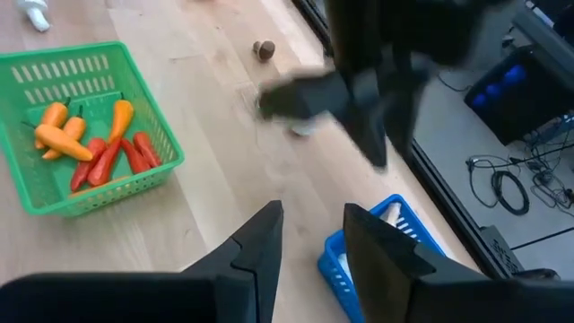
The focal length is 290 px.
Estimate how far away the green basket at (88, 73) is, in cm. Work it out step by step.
True size ≈ 14.7 cm
Edge pixels: (56, 49), (111, 202)
Apparent size = sqrt((111 - 56)^2 + (202 - 49)^2) = 163 px
Distance from the camera = focal length * true size / apparent size = 290 * 14.7 / 163 = 26.2 cm
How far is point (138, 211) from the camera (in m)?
0.27
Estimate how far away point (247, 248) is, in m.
0.07
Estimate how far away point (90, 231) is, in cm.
25.1
